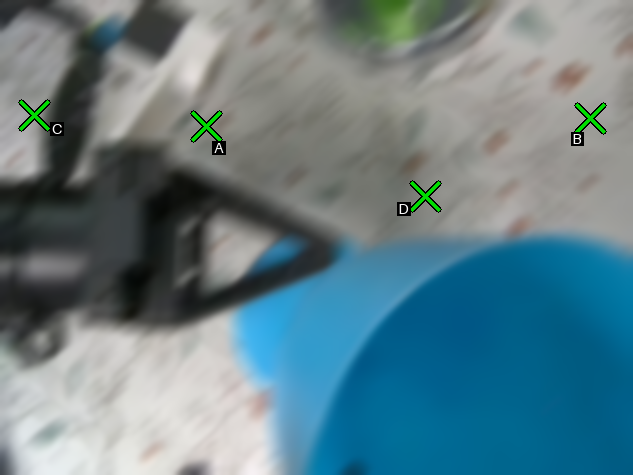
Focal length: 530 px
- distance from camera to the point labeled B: 34.8 cm.
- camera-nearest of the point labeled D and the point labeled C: The point labeled D.
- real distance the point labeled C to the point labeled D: 39.2 cm.
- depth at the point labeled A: 43.6 cm.
